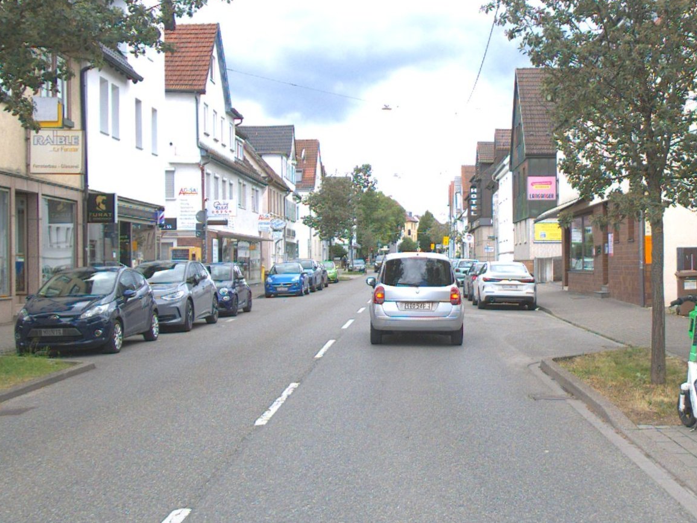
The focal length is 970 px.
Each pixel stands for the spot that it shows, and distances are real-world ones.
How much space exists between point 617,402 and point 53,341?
33.3 feet

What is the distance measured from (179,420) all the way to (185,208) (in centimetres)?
3457

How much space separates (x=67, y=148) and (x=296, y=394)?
48.2 feet

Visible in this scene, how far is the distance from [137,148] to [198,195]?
10.8m

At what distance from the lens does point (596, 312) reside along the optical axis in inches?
1050

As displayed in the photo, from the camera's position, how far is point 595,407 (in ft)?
33.3

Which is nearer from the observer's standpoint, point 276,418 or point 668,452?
point 668,452

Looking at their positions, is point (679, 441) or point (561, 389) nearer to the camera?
point (679, 441)

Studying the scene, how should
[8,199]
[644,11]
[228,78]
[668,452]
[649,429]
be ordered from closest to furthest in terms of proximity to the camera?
[668,452]
[649,429]
[644,11]
[8,199]
[228,78]

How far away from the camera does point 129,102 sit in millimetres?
32005

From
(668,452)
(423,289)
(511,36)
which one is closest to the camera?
(668,452)

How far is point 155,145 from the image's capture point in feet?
116

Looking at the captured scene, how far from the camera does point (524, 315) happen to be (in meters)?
27.1

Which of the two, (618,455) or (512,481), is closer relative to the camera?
(512,481)

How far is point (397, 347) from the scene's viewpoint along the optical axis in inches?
667

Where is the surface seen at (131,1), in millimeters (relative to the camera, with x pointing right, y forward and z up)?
(-2611, 11968, 2984)

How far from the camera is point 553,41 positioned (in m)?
11.5

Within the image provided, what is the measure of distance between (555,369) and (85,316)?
8.06 metres

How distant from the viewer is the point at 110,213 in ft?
92.6

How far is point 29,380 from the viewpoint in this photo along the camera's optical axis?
12826mm

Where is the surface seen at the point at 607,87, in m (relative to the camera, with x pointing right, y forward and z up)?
(3.12, 11.53, 2.01)

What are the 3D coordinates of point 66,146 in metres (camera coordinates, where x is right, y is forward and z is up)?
(-6.74, 23.99, 2.62)

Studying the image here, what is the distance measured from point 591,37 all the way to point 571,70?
55 cm
